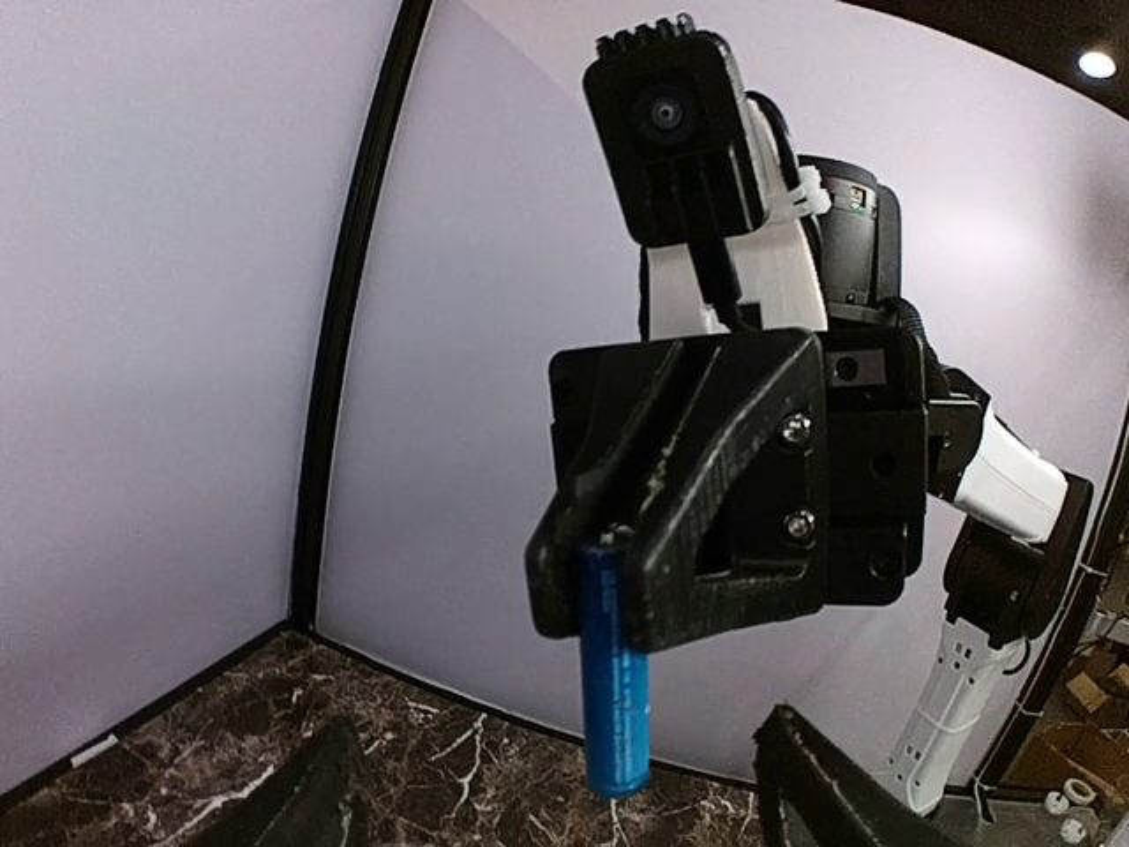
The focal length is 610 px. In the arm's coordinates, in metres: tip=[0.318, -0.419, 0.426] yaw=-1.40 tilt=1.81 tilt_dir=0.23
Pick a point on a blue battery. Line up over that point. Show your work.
Blue battery: pixel (613, 669)
Going straight down, the gripper lands at: (564, 746)
Offset right in the image ~ 0.003 m
Offset up in the image ~ -0.006 m, after correcting for the viewing angle (in raw pixels, the point is above the landing spot)
Image right, in the arm's axes = (cos(yaw), sin(yaw)) = (cos(-1.40), sin(-1.40)) = (0.170, -0.985)
Image up, in the arm's axes = (-sin(yaw), cos(yaw)) = (0.985, 0.170)
Move = offset right * image right + offset up * image up = 0.003 * (0.170, -0.985) + (-0.006) * (0.985, 0.170) = (-0.005, -0.004) m
Target = tip + move = (0.318, -0.419) + (-0.005, -0.004) = (0.313, -0.423) m
Distance to move = sqrt((-0.005)**2 + (-0.004)**2) = 0.006 m
Already lined up (within 0.02 m)? 0.006 < 0.02, so yes
